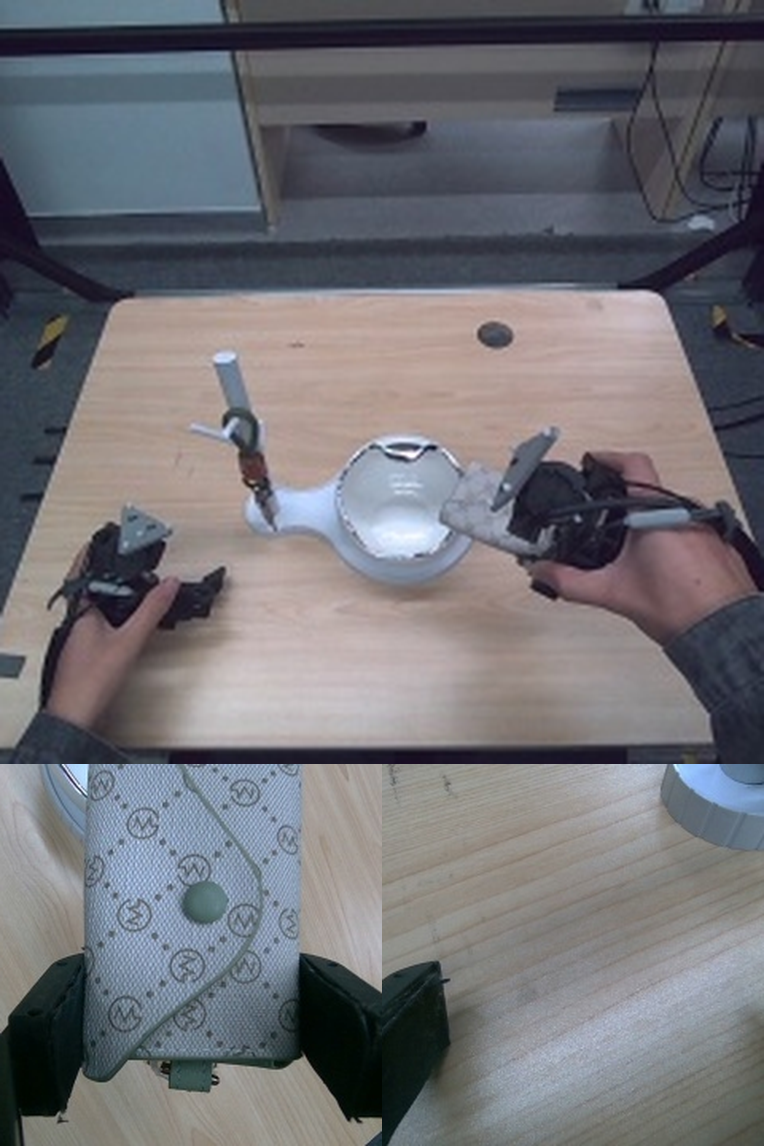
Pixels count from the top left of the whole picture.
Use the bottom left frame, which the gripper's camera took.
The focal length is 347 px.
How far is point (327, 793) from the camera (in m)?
0.308
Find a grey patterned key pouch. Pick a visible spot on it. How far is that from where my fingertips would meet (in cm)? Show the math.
Where the fingertips would meet: pixel (189, 974), depth ≈ 11.2 cm
Grey patterned key pouch: pixel (191, 914), depth ≈ 7.9 cm
Forward = object depth − fingertip depth = 7.9 − 11.2 = -3.3 cm
Right of the fingertips ≈ -0.2 cm
Down from the fingertips ≈ -1.6 cm
Distance = √(forward² + right² + down²) = √((-3.3)² + (-0.2)² + (-1.6)²) = 3.7 cm
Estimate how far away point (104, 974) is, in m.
0.079
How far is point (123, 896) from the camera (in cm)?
7.9
